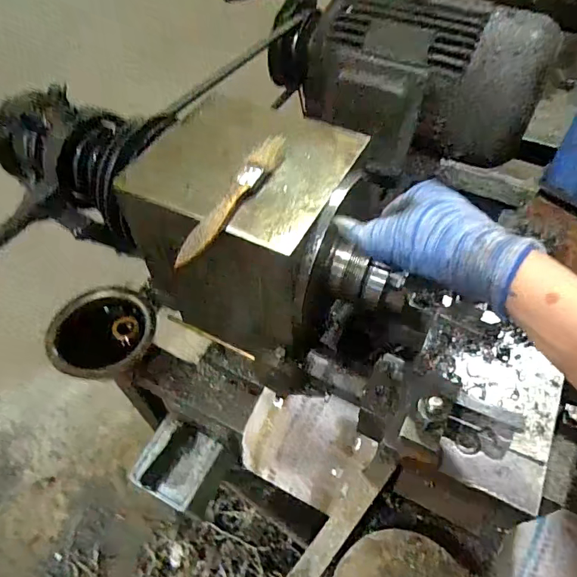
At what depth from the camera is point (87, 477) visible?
123.3 cm

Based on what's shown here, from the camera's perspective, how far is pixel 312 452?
0.53 metres

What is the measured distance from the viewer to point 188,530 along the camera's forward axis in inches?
43.23

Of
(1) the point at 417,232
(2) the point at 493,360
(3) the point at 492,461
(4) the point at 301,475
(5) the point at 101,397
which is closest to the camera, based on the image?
(1) the point at 417,232

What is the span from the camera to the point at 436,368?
1.254 ft

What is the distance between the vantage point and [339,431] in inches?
20.62

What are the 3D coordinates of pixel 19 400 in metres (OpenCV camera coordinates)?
(-0.832, 0.346, 1.408)

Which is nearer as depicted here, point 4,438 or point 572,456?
point 572,456

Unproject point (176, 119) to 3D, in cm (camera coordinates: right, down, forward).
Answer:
(-11.1, -16.7, 45.0)

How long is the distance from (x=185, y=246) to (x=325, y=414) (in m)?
0.30

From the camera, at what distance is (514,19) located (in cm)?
54.2

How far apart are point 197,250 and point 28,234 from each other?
5.294 feet

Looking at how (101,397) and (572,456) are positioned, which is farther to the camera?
(101,397)

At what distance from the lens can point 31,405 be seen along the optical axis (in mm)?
1354

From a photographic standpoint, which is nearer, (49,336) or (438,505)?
(438,505)

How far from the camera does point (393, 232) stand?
297 mm

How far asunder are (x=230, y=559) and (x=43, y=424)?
0.68m

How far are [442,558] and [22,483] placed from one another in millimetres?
1266

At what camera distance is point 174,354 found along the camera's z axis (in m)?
0.60

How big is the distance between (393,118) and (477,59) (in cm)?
11.8

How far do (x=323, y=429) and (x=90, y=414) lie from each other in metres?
1.01

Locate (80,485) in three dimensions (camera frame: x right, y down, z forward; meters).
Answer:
(-0.561, 0.530, 1.223)

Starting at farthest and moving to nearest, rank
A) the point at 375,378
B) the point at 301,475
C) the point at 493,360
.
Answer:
the point at 301,475
the point at 375,378
the point at 493,360
